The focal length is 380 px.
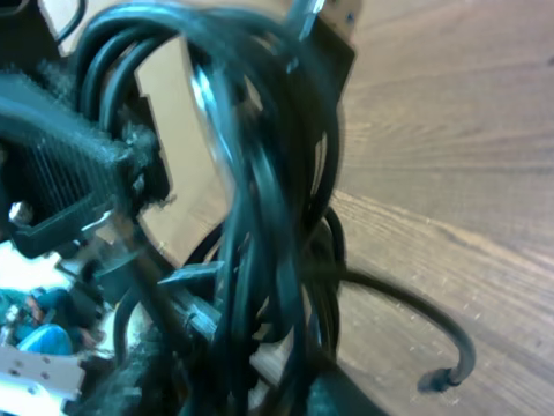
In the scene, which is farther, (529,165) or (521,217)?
(529,165)

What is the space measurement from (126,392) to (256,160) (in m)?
0.048

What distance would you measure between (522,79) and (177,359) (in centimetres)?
48.7

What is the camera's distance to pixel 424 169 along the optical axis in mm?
459

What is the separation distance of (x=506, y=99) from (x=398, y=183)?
141 mm

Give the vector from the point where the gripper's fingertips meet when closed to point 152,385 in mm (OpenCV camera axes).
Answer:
(-14, -1, -26)

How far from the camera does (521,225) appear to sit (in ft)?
1.114

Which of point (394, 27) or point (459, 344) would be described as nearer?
point (459, 344)

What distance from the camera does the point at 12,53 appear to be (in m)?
0.133

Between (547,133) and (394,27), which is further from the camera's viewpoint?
(394,27)

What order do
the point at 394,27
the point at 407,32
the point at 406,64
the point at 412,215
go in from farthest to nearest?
1. the point at 394,27
2. the point at 407,32
3. the point at 406,64
4. the point at 412,215

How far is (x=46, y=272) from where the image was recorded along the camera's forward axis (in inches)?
129.04

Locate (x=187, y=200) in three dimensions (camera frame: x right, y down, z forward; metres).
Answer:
(-0.242, -0.020, 0.991)

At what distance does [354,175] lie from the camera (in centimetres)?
55.0

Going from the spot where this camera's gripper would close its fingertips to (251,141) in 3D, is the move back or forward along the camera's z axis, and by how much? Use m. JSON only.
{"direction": "back", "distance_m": 0.019}

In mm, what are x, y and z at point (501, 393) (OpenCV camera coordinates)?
(157, 131, 280)

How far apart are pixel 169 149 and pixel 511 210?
0.781m

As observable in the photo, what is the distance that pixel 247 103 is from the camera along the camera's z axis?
0.075 meters

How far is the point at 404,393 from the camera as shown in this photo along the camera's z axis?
0.324m

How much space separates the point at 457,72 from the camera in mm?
519

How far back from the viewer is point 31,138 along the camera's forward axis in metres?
0.100

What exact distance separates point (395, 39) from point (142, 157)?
28.29 inches

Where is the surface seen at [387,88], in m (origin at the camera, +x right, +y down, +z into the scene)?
(0.176, -0.193, 0.622)

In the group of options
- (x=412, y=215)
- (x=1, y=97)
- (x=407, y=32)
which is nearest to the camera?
(x=1, y=97)

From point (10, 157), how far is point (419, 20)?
724 mm

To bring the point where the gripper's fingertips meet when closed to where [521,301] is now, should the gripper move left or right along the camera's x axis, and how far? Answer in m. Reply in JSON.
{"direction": "right", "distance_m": 0.196}

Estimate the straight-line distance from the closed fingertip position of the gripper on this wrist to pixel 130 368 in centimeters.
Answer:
3.3
